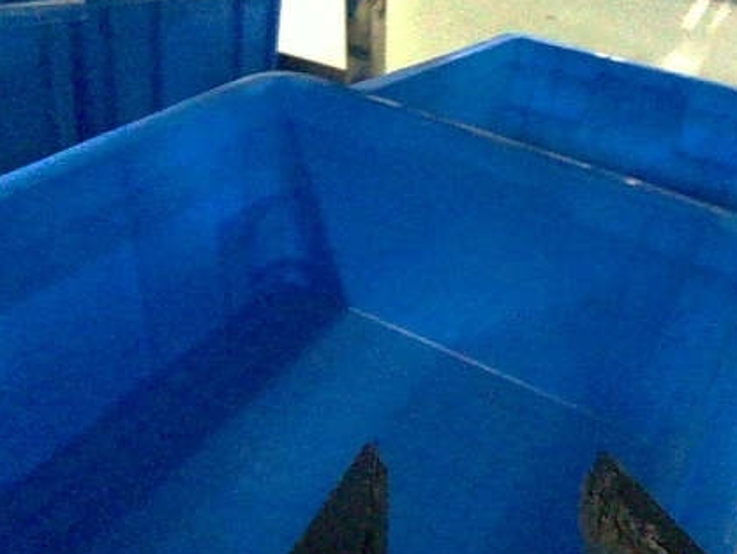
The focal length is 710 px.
camera depth of the point at x=34, y=69 (metres): 0.649
depth reading for the point at x=154, y=138 (metres): 0.381
deeper of the point at x=253, y=34 and the point at x=286, y=337: point at x=253, y=34
farther object (the point at x=207, y=341 | the point at x=251, y=46): point at x=251, y=46
camera depth of the point at x=603, y=387 (metres): 0.433
